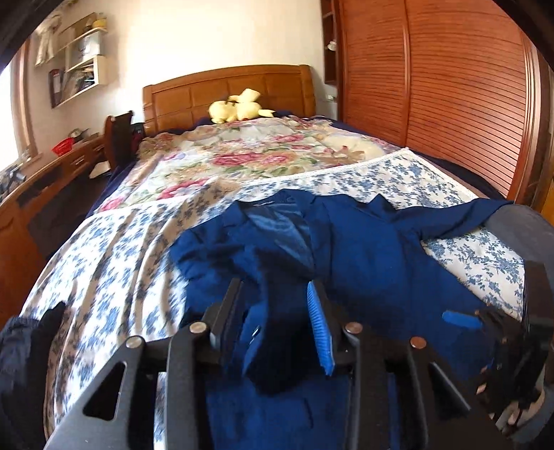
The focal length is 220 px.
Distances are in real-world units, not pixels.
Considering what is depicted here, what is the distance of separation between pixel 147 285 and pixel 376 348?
40.9cm

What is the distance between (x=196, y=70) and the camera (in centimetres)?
141.8

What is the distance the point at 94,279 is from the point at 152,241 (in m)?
0.171

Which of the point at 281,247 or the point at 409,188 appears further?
the point at 409,188

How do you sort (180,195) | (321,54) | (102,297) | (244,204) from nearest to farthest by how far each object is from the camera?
1. (102,297)
2. (244,204)
3. (180,195)
4. (321,54)

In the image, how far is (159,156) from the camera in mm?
1085

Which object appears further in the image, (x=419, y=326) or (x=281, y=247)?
(x=281, y=247)

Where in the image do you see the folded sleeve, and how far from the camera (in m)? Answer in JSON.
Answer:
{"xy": [272, 330], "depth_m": 0.175}

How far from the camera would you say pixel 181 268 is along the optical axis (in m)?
0.365

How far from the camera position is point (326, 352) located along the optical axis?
0.071 meters

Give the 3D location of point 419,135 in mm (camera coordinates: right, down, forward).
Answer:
(723, -459, 882)

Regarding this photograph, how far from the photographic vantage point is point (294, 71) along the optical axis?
5.208 ft

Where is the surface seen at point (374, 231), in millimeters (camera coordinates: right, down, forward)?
(202, 12, 423)

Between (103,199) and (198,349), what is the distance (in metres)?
1.003

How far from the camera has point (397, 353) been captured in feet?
0.212

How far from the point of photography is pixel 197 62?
1382 mm

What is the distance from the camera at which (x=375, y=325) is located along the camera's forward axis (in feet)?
0.847

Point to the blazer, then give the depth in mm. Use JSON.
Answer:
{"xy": [369, 249], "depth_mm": 398}

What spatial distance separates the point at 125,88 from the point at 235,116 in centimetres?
108.7
